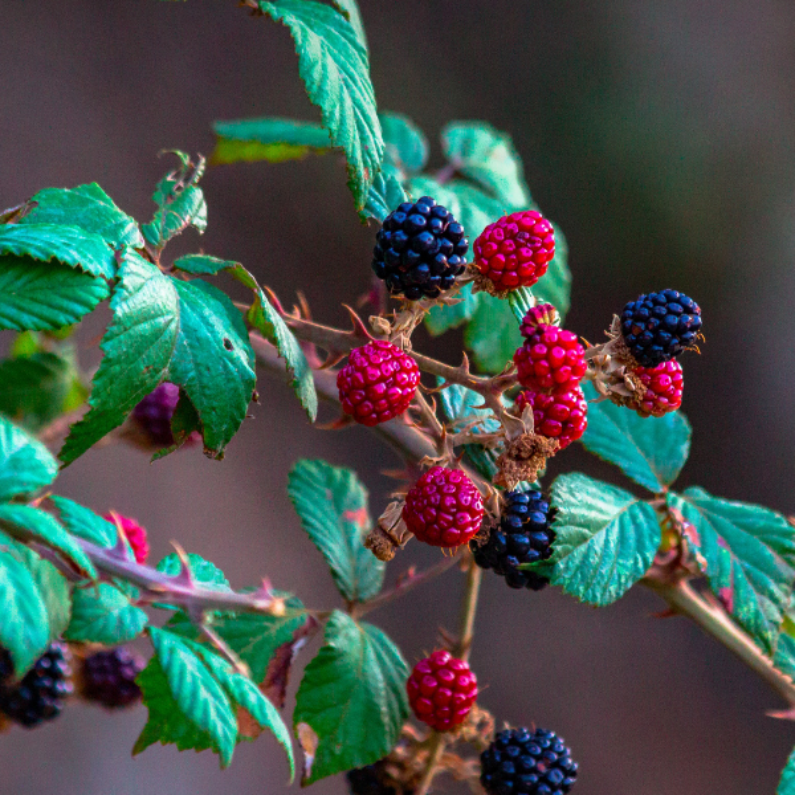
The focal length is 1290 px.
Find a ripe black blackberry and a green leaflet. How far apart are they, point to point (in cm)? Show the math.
Ripe black blackberry: at (518, 539), depth: about 23.5 cm
Green leaflet: at (351, 697), depth: about 25.8 cm
Offset across the image: about 4.6 cm
Depth offset = 25.8 - 23.5 = 2.3 cm
Distance = sqrt(offset across the image^2 + depth offset^2) = sqrt(4.6^2 + 2.3^2) = 5.1 cm
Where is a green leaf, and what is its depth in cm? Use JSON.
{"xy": [129, 350], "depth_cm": 21.1}
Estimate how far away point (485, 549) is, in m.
0.240
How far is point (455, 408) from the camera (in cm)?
25.9
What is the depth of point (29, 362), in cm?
33.6
